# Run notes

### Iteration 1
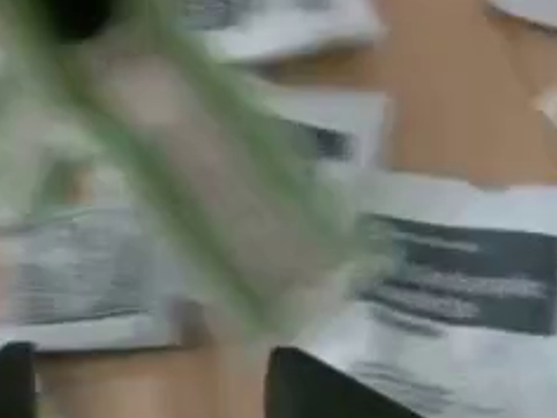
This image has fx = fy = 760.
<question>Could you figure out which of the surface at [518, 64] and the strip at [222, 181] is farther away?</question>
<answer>The surface at [518, 64] is farther.</answer>
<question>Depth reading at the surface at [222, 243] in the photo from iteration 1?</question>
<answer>Approximately 0.151 m.</answer>

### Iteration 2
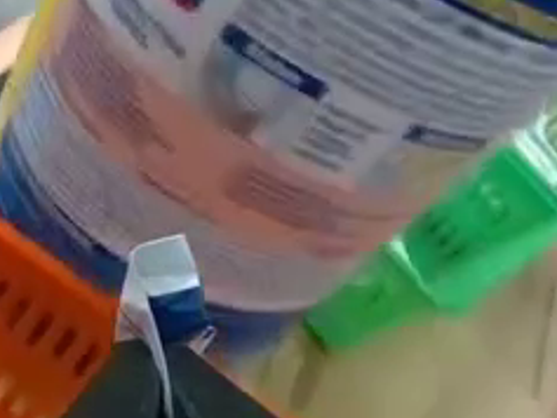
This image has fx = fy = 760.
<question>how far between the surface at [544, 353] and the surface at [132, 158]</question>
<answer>The distance is about 0.269 m.</answer>
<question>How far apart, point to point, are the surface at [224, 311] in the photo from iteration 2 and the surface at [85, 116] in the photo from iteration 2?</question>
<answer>I get 0.058 m.</answer>
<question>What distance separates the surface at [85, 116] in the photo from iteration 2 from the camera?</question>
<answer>I'd estimate 0.155 m.</answer>
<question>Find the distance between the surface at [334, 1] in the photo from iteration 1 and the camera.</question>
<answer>Somewhere near 0.181 m.</answer>
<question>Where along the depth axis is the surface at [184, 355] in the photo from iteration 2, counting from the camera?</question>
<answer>Close to 0.101 m.</answer>
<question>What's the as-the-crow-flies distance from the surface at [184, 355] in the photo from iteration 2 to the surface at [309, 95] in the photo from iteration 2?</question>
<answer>It's about 0.057 m.</answer>
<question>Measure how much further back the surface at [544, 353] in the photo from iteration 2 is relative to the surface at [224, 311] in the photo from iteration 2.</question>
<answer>It's 0.186 m farther away.</answer>
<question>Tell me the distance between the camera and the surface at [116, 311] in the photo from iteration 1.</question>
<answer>0.144 m.</answer>
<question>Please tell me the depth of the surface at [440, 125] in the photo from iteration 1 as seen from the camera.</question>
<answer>I'd estimate 0.173 m.</answer>
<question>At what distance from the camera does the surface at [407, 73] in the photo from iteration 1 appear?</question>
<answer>The surface at [407, 73] in the photo from iteration 1 sits about 0.178 m away.</answer>
